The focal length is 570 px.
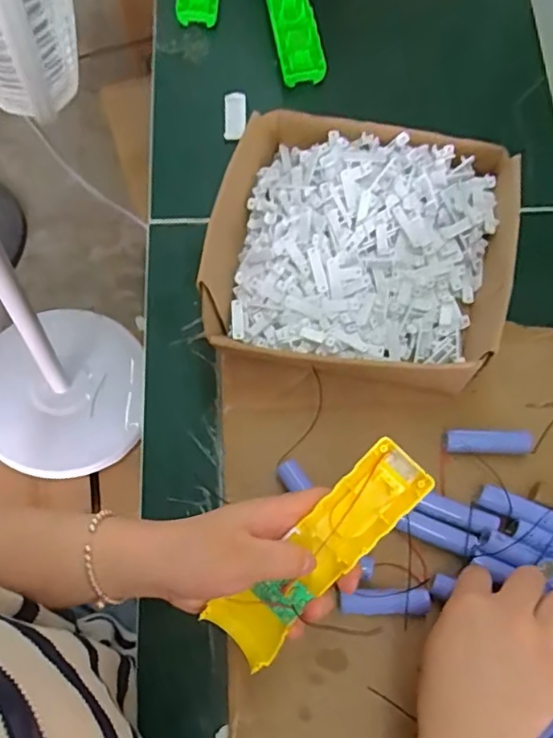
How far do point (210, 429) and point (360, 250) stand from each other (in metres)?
0.195

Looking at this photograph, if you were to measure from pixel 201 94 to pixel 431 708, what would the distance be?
1.944 feet

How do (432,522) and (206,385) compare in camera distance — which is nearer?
(432,522)

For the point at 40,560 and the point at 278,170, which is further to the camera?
the point at 278,170

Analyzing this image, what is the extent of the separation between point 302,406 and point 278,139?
0.801ft

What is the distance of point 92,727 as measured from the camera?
240mm

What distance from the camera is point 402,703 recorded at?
1.226ft

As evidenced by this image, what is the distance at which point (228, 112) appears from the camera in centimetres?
63.3

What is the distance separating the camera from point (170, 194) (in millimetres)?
580

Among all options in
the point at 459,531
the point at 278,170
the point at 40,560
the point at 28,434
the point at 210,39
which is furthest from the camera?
the point at 28,434

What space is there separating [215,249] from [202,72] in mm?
274

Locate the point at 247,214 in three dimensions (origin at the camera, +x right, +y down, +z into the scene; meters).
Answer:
(-0.026, -0.127, 0.535)

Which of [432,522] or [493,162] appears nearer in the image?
[432,522]

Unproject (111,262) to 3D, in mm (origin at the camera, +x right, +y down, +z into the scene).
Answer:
(-387, -229, 1392)

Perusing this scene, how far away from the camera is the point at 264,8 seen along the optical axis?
674 mm

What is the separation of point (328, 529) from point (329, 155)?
0.333 m

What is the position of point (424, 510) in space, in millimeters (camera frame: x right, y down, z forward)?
(113, 111, 431)

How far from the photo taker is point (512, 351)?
0.507 meters

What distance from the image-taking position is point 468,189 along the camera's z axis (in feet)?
1.733

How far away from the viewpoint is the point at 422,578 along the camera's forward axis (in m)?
0.419

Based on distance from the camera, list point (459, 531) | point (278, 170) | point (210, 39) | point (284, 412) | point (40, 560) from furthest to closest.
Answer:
point (210, 39), point (278, 170), point (284, 412), point (459, 531), point (40, 560)

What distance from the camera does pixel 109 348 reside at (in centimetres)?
119.5

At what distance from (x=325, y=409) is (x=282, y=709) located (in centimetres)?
23.8
